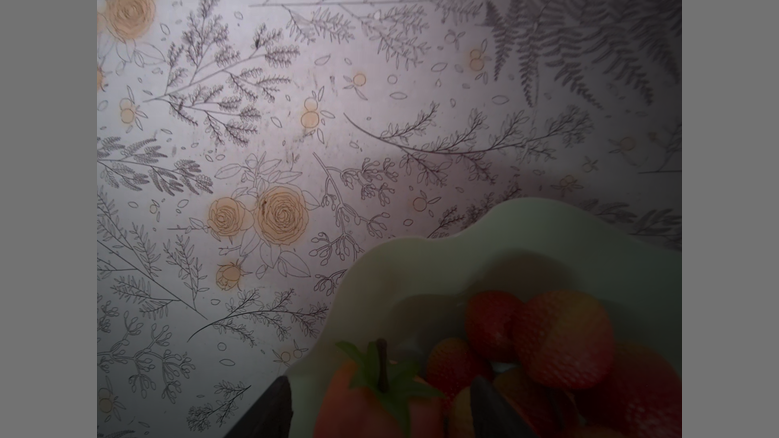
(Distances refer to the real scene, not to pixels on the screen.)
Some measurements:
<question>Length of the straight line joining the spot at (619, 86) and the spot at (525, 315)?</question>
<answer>158 millimetres</answer>
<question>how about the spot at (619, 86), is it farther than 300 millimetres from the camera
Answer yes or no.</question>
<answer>No</answer>
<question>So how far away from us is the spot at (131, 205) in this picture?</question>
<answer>194 millimetres</answer>
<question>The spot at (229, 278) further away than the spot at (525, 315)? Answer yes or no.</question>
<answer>Yes</answer>
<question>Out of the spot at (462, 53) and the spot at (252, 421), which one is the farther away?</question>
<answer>The spot at (462, 53)</answer>
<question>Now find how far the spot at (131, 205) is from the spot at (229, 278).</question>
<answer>90 millimetres</answer>
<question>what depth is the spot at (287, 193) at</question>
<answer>187 millimetres</answer>
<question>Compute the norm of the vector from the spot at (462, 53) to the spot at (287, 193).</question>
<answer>147 millimetres</answer>
